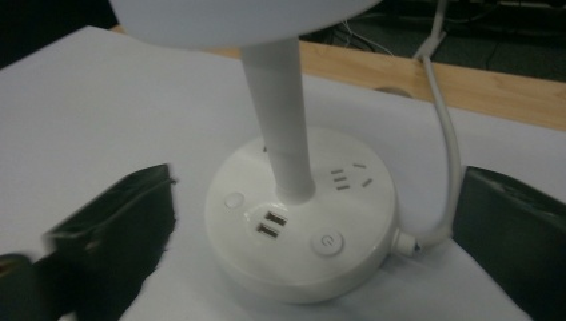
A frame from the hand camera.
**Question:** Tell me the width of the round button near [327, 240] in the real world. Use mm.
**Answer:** Roughly 16 millimetres.

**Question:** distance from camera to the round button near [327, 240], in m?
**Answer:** Roughly 0.152 metres.

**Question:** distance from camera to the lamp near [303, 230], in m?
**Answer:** Roughly 0.158 metres.

